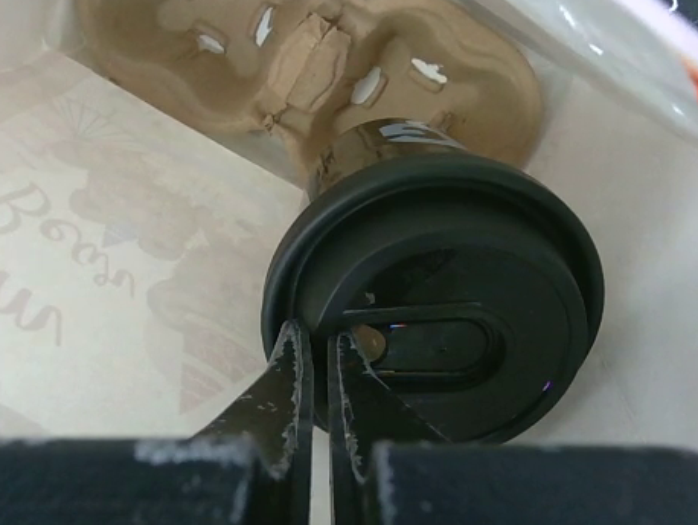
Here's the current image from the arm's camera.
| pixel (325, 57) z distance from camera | 26.3 centimeters |
